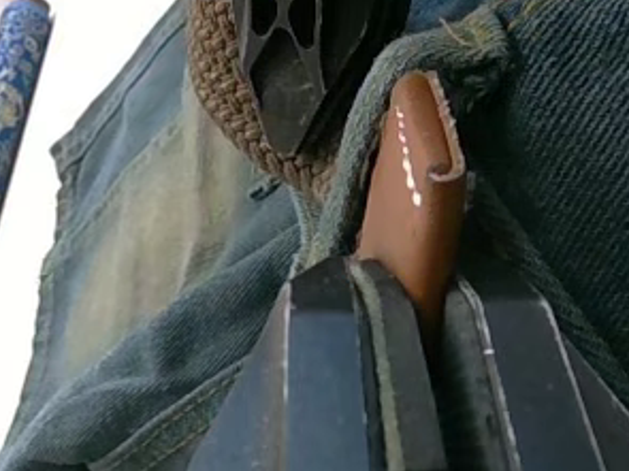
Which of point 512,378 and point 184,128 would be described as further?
point 184,128

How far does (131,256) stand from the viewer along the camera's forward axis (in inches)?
13.52

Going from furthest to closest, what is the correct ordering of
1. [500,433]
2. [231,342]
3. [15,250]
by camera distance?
[15,250] → [231,342] → [500,433]

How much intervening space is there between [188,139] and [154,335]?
107mm

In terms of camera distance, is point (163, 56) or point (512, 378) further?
point (163, 56)

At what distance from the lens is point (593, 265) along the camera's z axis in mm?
101

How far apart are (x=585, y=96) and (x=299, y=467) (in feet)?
0.219

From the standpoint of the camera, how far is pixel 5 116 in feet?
2.240

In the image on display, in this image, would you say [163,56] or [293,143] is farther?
[163,56]

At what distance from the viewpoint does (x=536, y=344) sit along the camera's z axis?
0.228 ft

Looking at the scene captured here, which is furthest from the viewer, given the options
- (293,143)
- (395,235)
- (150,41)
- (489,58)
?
(150,41)

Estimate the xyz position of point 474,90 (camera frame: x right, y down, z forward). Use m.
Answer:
(0.022, -0.020, 0.115)

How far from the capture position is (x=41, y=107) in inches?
26.26

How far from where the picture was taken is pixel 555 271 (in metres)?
0.104

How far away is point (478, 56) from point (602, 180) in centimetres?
2.5

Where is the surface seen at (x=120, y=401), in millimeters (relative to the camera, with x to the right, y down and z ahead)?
(-58, 49, 246)

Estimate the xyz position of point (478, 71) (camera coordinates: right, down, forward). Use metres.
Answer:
(0.022, -0.022, 0.115)

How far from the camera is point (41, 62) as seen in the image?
0.716m

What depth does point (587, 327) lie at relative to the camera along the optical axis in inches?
3.85

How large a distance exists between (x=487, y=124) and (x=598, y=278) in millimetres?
28

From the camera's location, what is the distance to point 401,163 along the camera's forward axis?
8.7 centimetres
